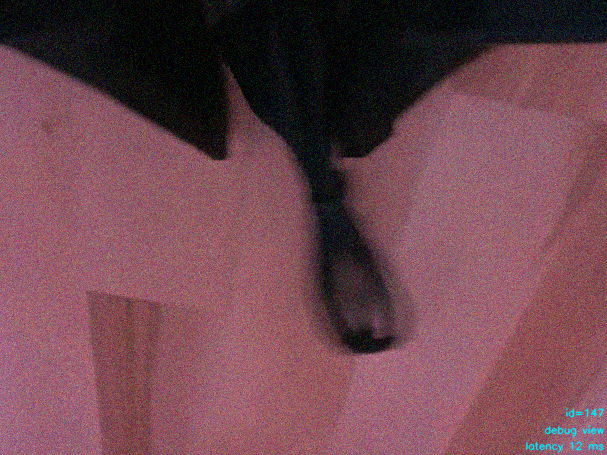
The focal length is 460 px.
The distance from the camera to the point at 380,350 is 0.11 m.
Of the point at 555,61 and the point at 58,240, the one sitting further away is the point at 58,240.
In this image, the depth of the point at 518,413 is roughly 0.12 m.
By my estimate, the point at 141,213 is 0.09 m from the camera.
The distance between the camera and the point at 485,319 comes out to 0.11 m.
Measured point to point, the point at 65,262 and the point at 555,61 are 0.10 m apart.
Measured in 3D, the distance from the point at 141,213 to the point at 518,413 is 0.11 m.
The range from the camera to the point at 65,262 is 0.10 m.
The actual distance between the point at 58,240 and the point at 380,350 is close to 0.08 m.
